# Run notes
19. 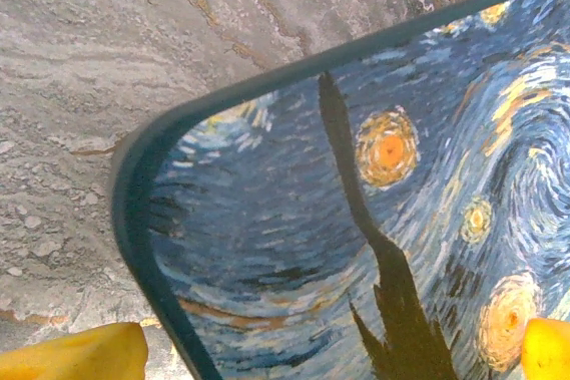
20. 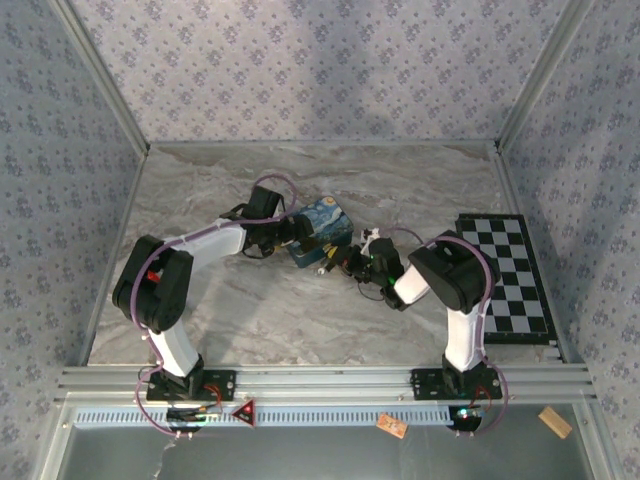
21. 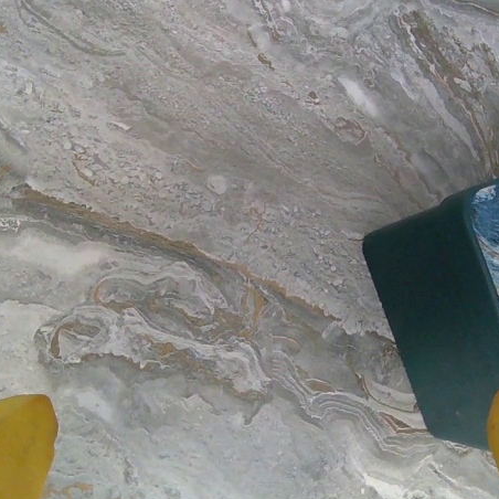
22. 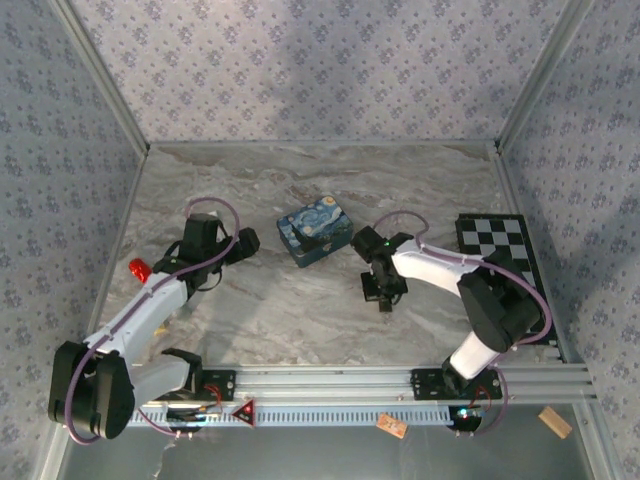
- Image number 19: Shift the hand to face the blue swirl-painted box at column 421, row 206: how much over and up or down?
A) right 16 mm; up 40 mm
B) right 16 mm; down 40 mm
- A) right 16 mm; up 40 mm
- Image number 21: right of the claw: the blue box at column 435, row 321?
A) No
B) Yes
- B) Yes
